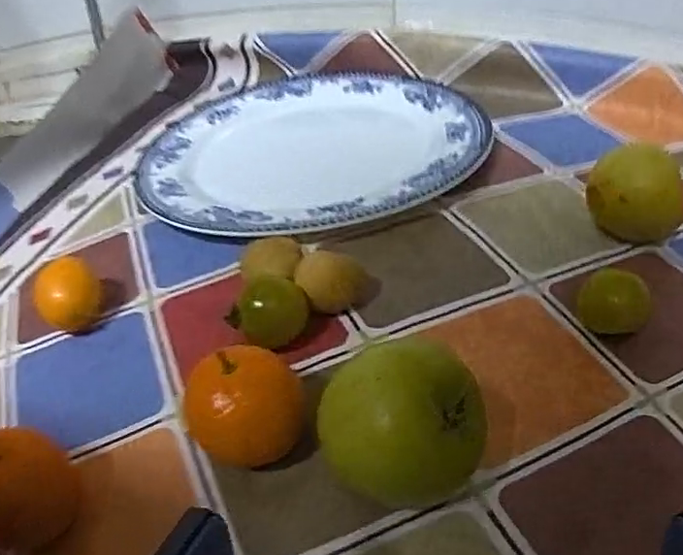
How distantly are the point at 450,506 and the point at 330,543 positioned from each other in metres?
0.04

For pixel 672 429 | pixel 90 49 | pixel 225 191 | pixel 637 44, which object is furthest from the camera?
pixel 90 49

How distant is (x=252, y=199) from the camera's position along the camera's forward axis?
328 mm

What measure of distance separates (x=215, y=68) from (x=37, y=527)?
0.42m

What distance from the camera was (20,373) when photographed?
0.24 metres

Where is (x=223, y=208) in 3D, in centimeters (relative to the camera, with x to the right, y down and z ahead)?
(-6.3, -3.7, 31.4)

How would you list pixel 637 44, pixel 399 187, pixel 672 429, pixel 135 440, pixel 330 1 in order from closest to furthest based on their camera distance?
pixel 672 429 → pixel 135 440 → pixel 399 187 → pixel 637 44 → pixel 330 1

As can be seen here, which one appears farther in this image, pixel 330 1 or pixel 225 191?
pixel 330 1

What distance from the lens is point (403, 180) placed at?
316 millimetres

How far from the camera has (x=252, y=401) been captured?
0.18 m

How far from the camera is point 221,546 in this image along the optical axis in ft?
0.34

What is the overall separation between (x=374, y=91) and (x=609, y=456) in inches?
12.64

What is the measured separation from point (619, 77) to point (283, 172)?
0.24m

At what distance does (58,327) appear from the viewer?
0.25 m

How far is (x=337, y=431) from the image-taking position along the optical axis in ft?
0.53

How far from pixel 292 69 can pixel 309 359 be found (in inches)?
12.41

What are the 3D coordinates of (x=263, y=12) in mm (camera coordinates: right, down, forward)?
(-75, -230, 483)

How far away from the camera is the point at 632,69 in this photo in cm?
37.3

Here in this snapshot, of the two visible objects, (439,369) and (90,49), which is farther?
(90,49)

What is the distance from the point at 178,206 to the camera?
1.036ft

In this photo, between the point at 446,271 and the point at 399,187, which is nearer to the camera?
the point at 446,271

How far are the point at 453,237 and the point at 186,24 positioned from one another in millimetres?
371

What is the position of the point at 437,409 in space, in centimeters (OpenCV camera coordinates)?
(2.5, 3.5, 15.4)
